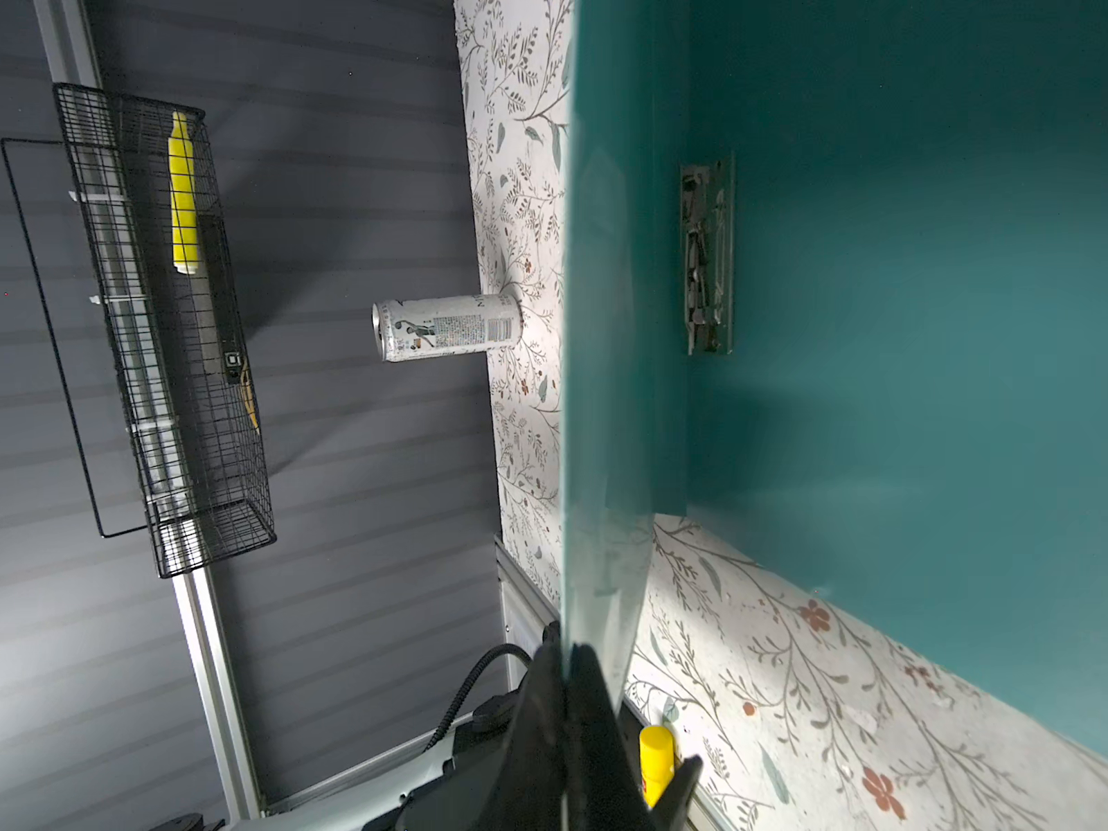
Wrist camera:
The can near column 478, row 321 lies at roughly 0.482 meters from the camera.
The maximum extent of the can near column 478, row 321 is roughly 0.146 meters.
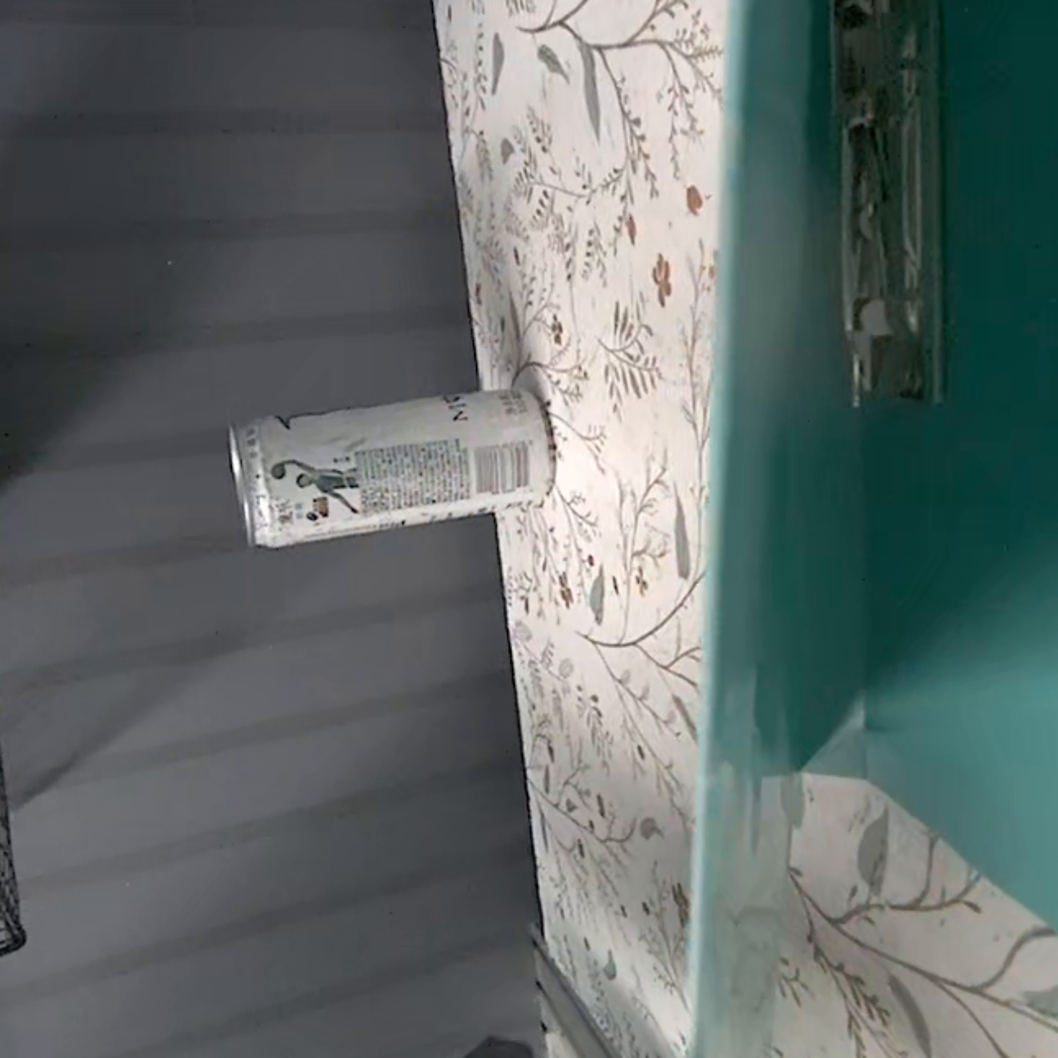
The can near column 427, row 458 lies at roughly 0.520 meters from the camera.
